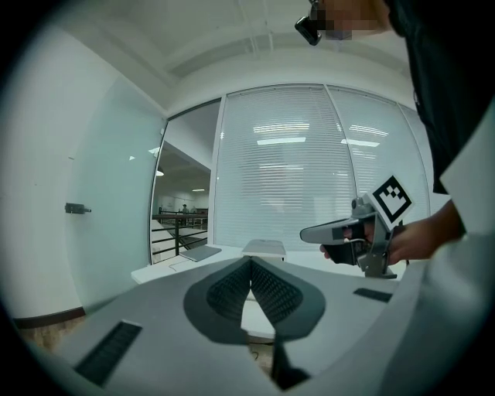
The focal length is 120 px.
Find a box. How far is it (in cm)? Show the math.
Location: (264, 248)
Endpoints: (244, 246), (285, 251)
Apparent size = sqrt((285 - 244)^2 + (251 - 246)^2) = 41 px
Physical size: about 19.9 cm
Depth = focal length * physical size / apparent size = 120 * 19.9 / 41 = 58.2 cm
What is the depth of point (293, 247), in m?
0.73
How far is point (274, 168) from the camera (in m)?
0.82
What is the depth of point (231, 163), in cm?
91.8
